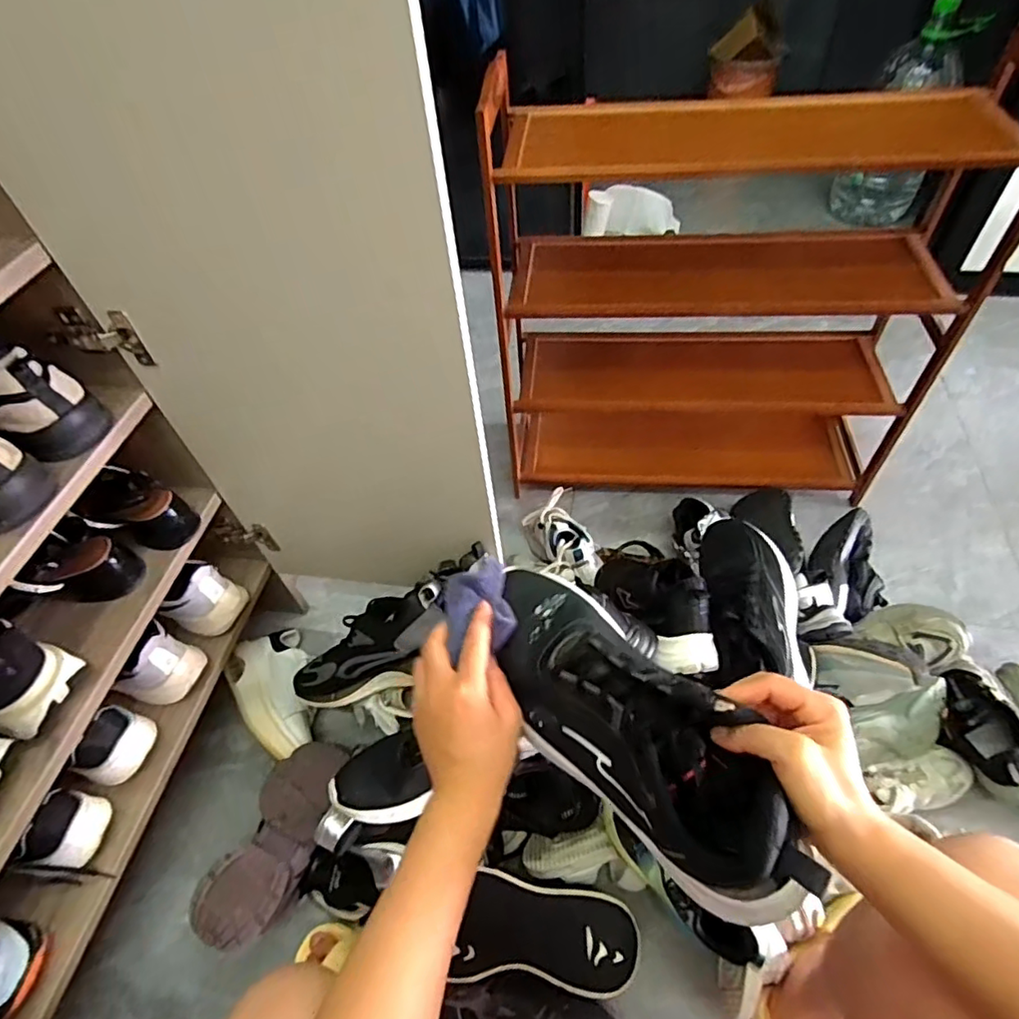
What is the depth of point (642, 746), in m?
0.360
